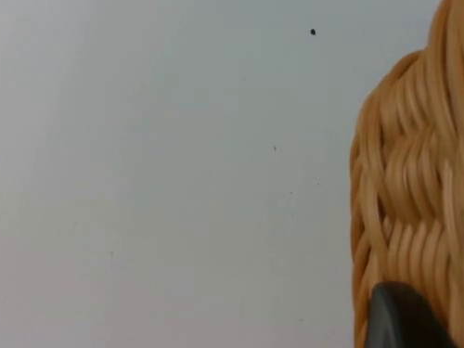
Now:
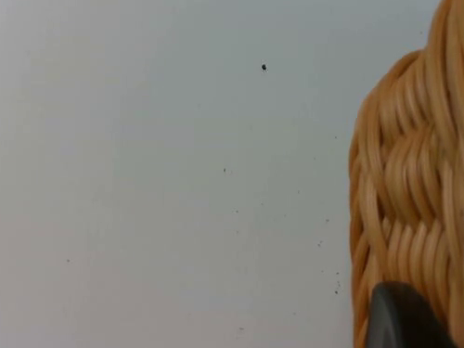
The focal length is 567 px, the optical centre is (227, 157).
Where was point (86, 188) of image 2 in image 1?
[129, 174]
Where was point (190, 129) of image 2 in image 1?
[237, 103]
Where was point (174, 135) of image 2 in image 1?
[220, 110]
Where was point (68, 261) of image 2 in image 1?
[114, 253]
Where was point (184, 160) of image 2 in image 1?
[232, 137]
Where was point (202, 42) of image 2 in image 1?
[245, 6]
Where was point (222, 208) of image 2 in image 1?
[276, 187]
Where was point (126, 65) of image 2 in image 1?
[164, 36]
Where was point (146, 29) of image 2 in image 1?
out of view
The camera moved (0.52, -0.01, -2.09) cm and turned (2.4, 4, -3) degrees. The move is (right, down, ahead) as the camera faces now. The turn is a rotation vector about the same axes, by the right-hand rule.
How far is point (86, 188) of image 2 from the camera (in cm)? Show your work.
In image 1: (129, 174)
Lens distortion: small
Without the rotation = (129, 174) rotated by (-2.4, -4, 3) degrees = (86, 192)
Parallax in y = 192 - 188 = 4 px, too small to triangulate
Estimated depth ≈ 21.9 cm
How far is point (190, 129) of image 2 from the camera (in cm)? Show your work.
In image 1: (237, 103)
Lens distortion: small
Without the rotation = (237, 103) rotated by (-2.4, -4, 3) degrees = (200, 126)
Parallax in x = 200 - 190 = 10 px
Pixels from centre = 200 - 227 = -27 px
Depth = (focal length · move right - pixels from centre · move ahead) / parallax = (567 · 0.52 - (-27) · (-2.09)) / 10 = (294.84 - 56.43) / 10 = 238.41 / 10 = 23.8 cm
